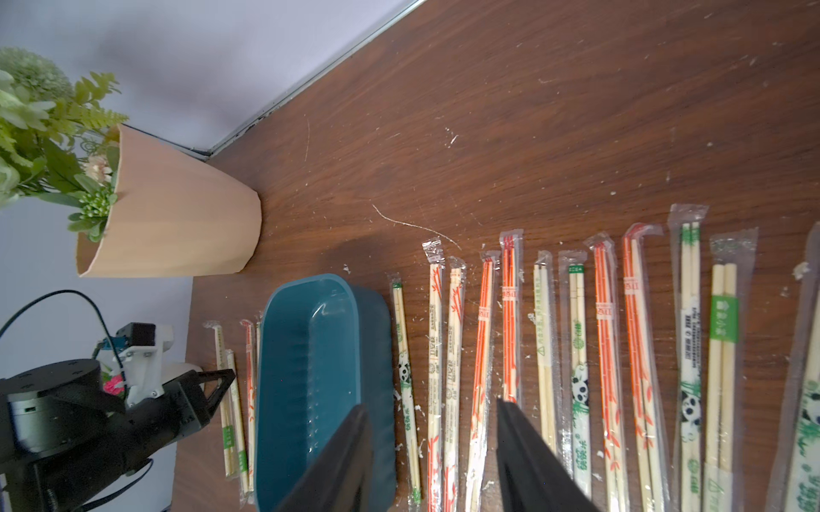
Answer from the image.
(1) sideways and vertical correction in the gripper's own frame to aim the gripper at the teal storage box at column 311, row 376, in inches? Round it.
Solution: Move 6 inches left and 8 inches down.
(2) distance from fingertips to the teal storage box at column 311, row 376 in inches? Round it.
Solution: The gap is 13 inches.
